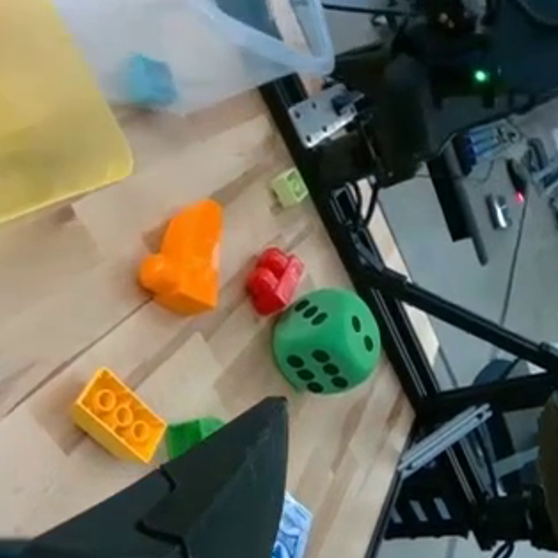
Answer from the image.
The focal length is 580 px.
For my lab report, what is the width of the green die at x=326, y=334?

10.3 cm

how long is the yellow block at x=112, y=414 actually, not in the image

6.2 cm

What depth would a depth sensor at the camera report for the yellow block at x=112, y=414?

36.3 cm

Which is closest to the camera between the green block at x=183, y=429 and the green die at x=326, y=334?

The green block

